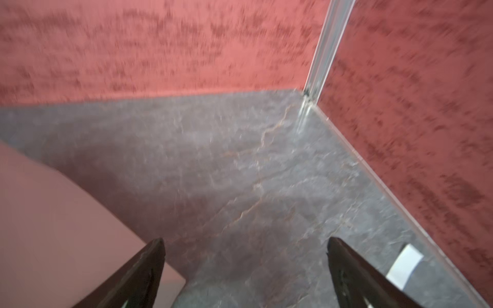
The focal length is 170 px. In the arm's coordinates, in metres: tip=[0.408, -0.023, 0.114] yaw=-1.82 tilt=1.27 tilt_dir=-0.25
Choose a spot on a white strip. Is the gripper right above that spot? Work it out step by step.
White strip: pixel (404, 266)
Where the gripper would land: (241, 290)
Gap right in the picture ≈ 0.178 m
Gap up in the picture ≈ 0.023 m
Picture right, in the arm's axes = (cos(yaw), sin(yaw)) = (cos(-1.82), sin(-1.82)) = (-0.247, -0.969)
Picture up, in the arm's axes = (-sin(yaw), cos(yaw)) = (0.969, -0.247)
Move = gap right · picture right + gap up · picture up = 0.178 · (-0.247, -0.969) + 0.023 · (0.969, -0.247) = (-0.022, -0.178) m
Goal = tip + move = (0.408, -0.023) + (-0.022, -0.178) = (0.386, -0.201) m
Distance to move = √((-0.022)² + (-0.178)²) = 0.179 m
Lined up (within 0.02 m)? 0.179 ≥ 0.02, so no
